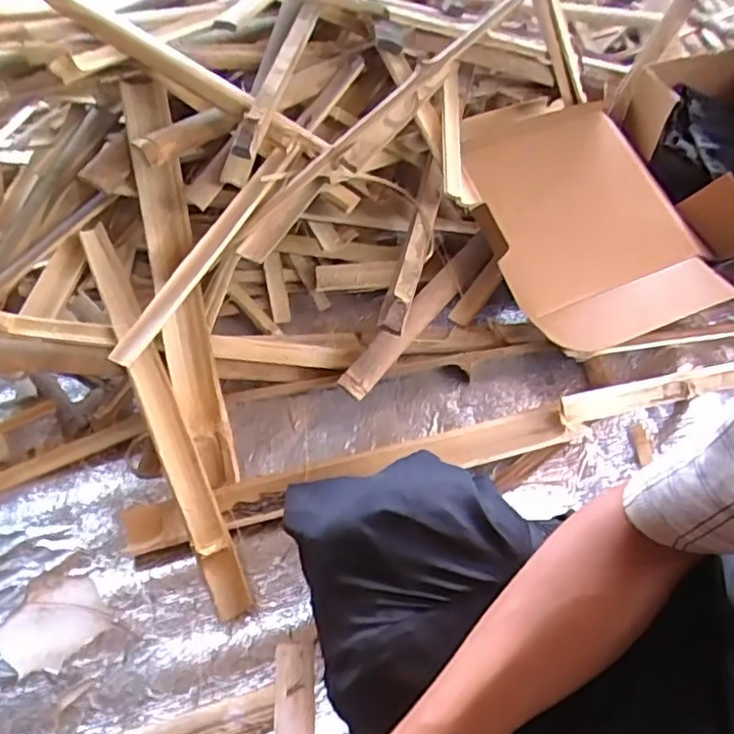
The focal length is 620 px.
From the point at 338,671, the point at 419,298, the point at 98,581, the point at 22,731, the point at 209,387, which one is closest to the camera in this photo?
the point at 338,671

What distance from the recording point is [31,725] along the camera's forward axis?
22.24 inches

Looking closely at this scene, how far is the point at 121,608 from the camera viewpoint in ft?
2.066

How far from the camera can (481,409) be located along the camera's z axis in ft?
2.452

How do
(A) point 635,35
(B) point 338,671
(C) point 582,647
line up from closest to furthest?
1. (C) point 582,647
2. (B) point 338,671
3. (A) point 635,35

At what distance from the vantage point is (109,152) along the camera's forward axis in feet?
2.469

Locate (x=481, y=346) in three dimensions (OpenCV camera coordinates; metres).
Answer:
(0.150, -0.026, 0.823)

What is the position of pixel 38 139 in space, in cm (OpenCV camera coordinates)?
(-46.5, -32.2, 88.4)

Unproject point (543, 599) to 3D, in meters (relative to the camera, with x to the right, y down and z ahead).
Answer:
(0.115, 0.151, 0.404)

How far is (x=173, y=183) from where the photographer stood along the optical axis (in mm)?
756

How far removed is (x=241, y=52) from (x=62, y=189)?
31.1 cm

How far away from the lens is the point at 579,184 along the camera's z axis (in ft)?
2.616

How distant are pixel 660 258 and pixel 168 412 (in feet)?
2.071

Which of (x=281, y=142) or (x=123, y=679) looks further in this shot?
(x=281, y=142)

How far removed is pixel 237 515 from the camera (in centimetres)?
67.7

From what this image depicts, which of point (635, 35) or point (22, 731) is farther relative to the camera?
point (635, 35)

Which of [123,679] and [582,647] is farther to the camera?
[123,679]

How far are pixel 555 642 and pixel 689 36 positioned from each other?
1.223 meters

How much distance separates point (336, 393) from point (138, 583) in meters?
0.317

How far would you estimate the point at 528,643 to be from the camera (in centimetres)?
38.8

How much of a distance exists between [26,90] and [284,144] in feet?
1.212

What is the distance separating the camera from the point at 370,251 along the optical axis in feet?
3.036

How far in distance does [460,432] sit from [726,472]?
372 millimetres
